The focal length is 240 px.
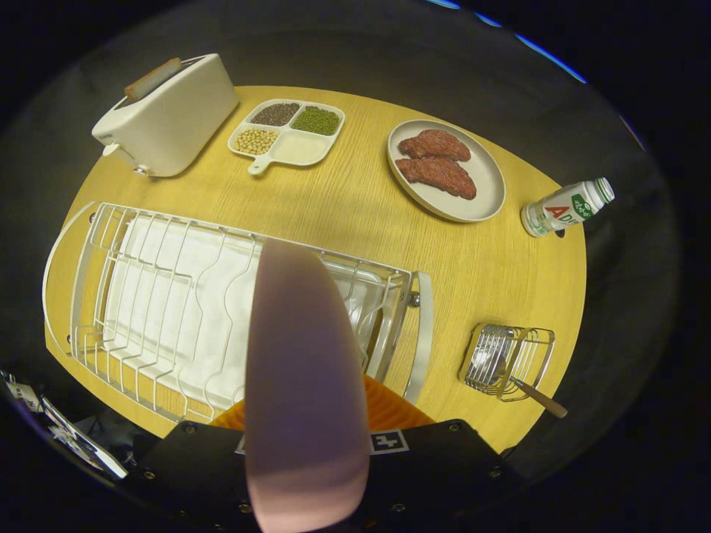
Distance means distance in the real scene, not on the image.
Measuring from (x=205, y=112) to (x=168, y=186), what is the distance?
143 millimetres

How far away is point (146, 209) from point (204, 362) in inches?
10.71

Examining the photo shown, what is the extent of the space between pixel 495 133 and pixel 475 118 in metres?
0.059

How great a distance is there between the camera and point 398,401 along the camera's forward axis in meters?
0.097

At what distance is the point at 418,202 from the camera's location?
298 millimetres

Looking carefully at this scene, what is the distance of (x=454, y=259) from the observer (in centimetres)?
30.5

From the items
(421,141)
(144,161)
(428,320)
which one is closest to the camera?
(428,320)

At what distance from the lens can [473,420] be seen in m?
0.259

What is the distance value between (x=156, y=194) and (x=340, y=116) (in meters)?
0.318

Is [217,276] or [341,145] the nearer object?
[217,276]

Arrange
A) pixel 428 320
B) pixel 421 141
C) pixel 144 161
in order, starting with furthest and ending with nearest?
pixel 421 141
pixel 144 161
pixel 428 320

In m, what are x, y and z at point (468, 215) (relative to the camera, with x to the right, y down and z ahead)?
(0.161, -0.084, 0.312)

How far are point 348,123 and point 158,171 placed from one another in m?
0.304

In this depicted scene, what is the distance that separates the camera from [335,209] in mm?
295

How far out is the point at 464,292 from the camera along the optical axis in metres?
0.298

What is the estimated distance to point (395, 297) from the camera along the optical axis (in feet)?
0.862

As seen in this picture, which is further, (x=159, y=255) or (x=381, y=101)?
(x=381, y=101)

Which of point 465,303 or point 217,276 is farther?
point 465,303

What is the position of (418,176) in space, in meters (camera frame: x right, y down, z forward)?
(0.087, -0.139, 0.301)

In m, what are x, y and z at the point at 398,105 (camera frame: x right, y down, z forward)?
(0.095, -0.351, 0.360)

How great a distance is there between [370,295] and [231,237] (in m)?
0.179

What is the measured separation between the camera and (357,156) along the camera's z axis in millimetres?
317

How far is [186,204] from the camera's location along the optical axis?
0.266 m
